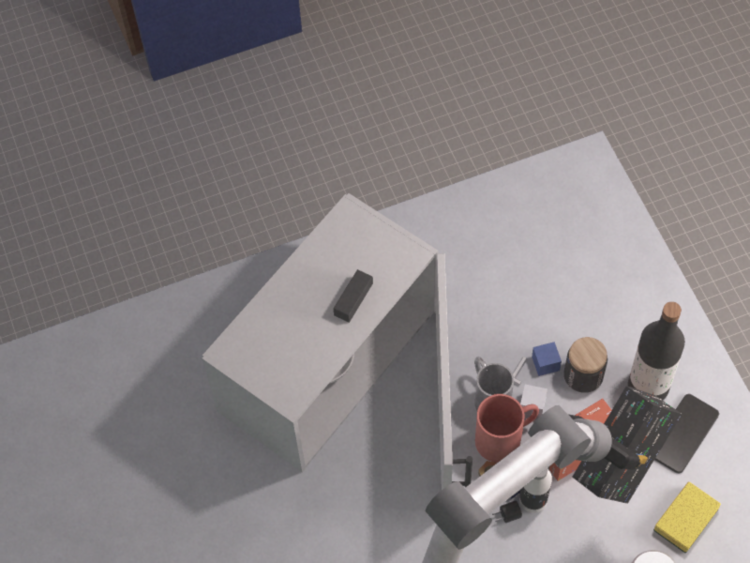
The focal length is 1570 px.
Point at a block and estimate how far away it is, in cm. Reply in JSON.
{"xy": [352, 296], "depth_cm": 267.0}
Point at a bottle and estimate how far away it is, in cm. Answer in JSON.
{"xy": [536, 493], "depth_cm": 265.9}
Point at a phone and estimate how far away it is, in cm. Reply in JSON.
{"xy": [687, 433], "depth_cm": 279.9}
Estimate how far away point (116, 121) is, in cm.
391.4
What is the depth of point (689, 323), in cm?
291.0
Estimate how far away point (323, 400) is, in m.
2.84
